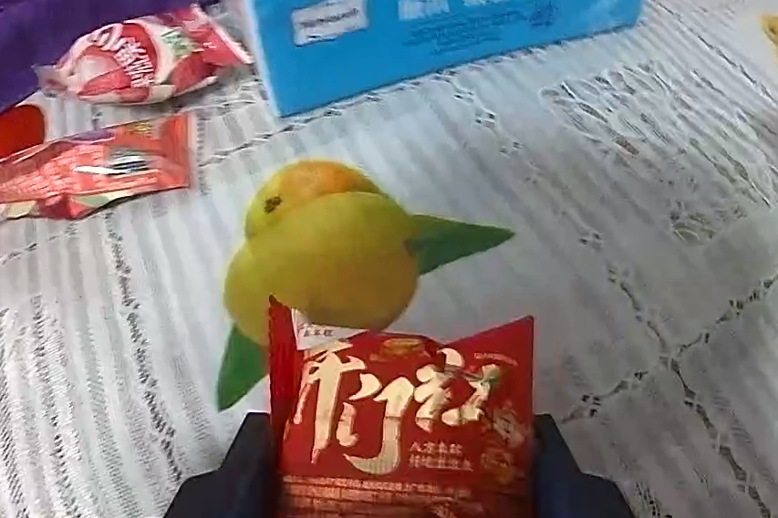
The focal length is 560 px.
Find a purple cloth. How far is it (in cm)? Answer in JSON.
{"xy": [20, 27], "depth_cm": 17.7}
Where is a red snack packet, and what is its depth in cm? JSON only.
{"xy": [399, 434], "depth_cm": 10.3}
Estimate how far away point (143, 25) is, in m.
0.183
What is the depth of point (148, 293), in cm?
14.8
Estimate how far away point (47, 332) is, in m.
0.142
